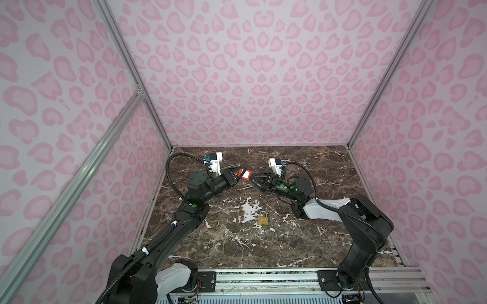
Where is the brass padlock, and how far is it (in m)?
(264, 221), 0.896 m
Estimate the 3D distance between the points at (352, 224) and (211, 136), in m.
0.943
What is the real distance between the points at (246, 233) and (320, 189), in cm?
45.7
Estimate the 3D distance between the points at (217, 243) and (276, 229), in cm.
27.5
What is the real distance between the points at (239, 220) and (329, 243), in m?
0.418
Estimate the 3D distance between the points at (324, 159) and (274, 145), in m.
0.323
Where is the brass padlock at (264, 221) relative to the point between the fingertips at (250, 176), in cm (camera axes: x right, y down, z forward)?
6.7, 22.0, 14.9
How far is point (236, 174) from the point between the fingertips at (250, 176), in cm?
6.2
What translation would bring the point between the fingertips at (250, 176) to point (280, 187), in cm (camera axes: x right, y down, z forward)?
11.4, 3.9, -2.5
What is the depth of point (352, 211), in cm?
50.0
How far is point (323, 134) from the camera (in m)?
1.209
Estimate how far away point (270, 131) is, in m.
1.185
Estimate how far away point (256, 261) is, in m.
0.800
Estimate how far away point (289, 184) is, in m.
0.737
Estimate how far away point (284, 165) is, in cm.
77.9
